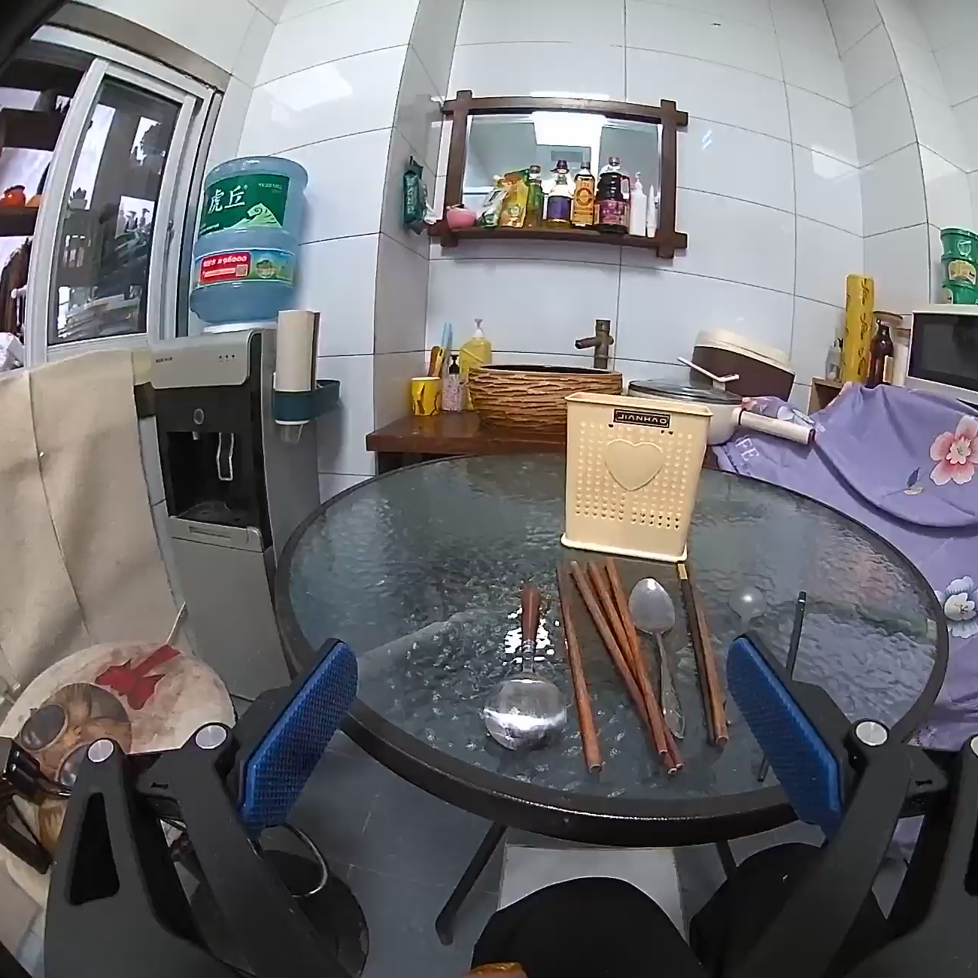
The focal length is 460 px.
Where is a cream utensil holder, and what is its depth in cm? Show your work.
Location: (631, 475)
Edge pixels: (620, 554), (639, 398)
Apparent span = √((639 - 620)² + (554 - 398)²) = 157 px
Real span ≈ 16.0 cm
Distance from the camera = focal length · real span / apparent span = 460 · 16.0 / 157 = 46.9 cm
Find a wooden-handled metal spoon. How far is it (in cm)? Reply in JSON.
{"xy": [525, 700], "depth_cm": 25.5}
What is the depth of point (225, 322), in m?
0.777
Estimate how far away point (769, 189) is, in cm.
112.7
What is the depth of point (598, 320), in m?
1.251
